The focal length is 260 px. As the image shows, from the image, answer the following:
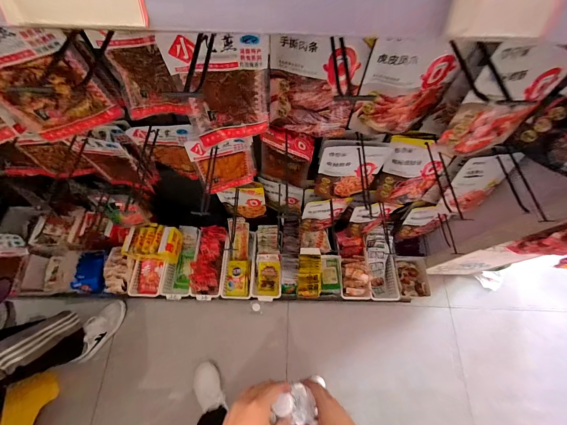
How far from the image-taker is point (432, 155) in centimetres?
66.2

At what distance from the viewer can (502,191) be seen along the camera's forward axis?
26.04 inches

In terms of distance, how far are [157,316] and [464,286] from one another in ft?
6.06

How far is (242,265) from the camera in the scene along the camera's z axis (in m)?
1.13

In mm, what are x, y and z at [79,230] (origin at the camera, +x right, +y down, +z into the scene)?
(-886, 79, 1122)

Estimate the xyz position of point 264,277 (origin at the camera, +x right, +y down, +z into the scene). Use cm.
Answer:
(-8.2, 27.7, 110.2)

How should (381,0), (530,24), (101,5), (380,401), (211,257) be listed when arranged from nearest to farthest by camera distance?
1. (530,24)
2. (101,5)
3. (381,0)
4. (211,257)
5. (380,401)

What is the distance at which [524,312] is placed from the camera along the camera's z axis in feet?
4.29

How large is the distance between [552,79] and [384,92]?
269mm

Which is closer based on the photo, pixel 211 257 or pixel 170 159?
pixel 170 159

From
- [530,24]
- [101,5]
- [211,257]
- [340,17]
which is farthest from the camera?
[211,257]

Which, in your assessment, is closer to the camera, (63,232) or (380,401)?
(63,232)

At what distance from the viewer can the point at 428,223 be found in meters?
0.97

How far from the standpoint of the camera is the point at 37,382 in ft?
3.45

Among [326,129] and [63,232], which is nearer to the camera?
[326,129]

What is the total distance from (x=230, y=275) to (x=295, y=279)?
0.939ft

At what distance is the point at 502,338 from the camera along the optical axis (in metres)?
1.44

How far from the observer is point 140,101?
52.6 centimetres

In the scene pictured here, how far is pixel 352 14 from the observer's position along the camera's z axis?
41.3 centimetres

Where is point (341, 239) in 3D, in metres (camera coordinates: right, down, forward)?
(0.251, 0.119, 1.112)

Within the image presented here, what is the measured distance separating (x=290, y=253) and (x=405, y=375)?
836 millimetres

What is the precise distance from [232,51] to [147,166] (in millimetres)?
570

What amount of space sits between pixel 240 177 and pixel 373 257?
2.271 ft
